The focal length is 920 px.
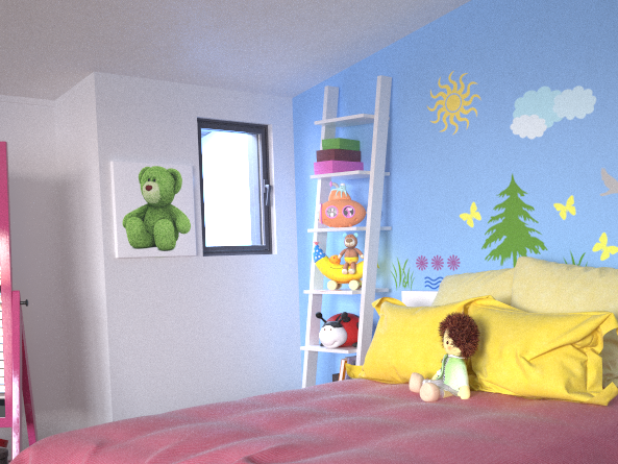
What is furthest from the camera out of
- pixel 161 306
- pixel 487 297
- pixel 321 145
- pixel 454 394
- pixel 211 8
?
pixel 321 145

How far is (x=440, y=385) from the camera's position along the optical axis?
335cm

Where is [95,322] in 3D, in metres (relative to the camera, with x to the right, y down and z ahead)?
(-1.00, 0.43, 4.37)

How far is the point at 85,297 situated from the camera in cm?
442

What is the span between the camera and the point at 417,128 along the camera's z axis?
14.8ft

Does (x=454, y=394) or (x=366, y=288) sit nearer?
(x=454, y=394)

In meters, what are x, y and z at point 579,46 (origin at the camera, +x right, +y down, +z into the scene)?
(1.13, -0.77, 3.88)

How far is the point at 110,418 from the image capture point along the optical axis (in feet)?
14.1

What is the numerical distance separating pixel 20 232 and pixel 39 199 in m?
0.18

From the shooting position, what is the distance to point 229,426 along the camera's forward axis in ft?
9.52

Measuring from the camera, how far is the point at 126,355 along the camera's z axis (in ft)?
14.3

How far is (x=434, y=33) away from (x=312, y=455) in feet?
8.30

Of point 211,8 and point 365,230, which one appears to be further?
point 365,230

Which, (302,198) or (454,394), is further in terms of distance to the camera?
(302,198)

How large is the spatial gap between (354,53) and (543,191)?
125cm

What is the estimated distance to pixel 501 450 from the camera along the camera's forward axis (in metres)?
2.55

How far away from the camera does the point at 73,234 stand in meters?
4.48

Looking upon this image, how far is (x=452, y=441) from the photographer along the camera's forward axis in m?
2.57

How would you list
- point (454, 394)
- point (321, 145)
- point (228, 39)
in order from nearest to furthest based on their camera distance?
point (454, 394) → point (228, 39) → point (321, 145)

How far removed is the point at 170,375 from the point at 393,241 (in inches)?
50.7

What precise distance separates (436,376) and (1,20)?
2135mm

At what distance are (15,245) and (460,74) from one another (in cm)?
221

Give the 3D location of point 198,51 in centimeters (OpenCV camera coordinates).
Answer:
(-49, -80, 430)
